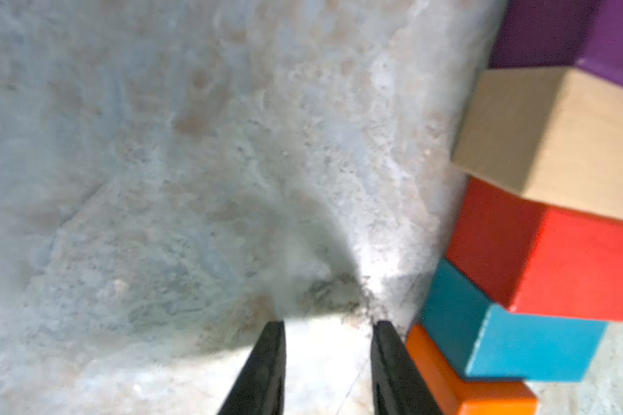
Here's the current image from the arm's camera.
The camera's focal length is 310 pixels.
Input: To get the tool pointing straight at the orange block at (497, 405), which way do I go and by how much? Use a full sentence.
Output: Aiming the tool tip at the orange block at (497, 405) without moving forward requires 0.050 metres to the right and 0.012 metres down.
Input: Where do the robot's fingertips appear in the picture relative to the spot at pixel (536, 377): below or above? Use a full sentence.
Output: In the picture, the robot's fingertips are above the spot at pixel (536, 377).
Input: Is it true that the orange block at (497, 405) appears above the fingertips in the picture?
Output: No.
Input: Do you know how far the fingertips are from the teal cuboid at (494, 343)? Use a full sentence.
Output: The teal cuboid at (494, 343) is located 0.049 metres from the end effector's fingertips.
